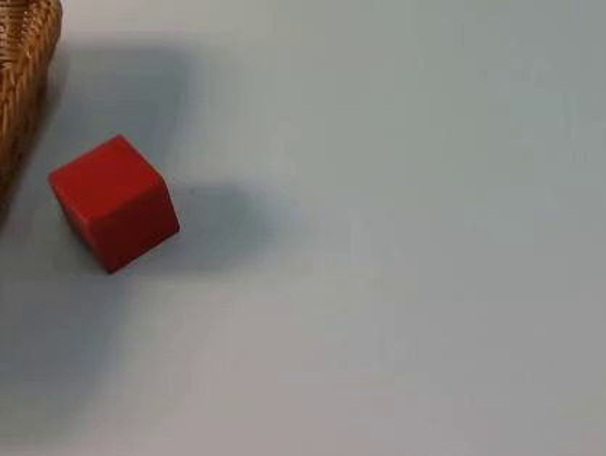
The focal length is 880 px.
the cube near (115, 199) width, estimated: 2.1 inches.
range to the cube near (115, 199): 19.5 inches.
